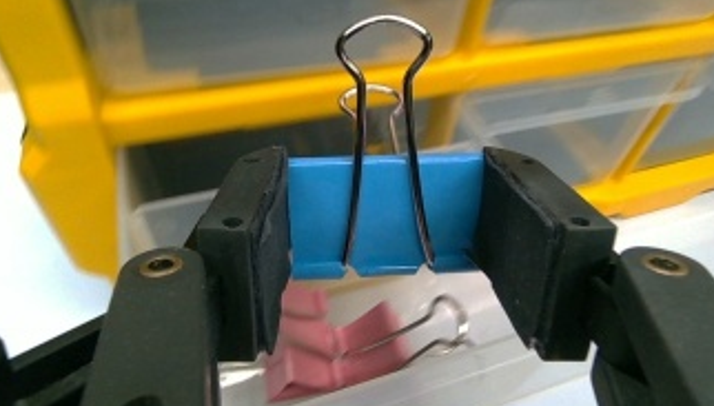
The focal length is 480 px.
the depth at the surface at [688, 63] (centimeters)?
I'd say 20.5 centimeters.
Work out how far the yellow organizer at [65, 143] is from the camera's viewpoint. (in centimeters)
I'd estimate 12.8 centimeters.
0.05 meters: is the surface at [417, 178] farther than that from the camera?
yes
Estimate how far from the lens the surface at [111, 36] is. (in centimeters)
The camera is 12.6 centimeters from the surface at [111, 36].
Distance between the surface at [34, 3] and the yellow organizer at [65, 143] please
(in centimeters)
The distance is about 3.7 centimeters.
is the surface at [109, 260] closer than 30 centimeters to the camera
yes
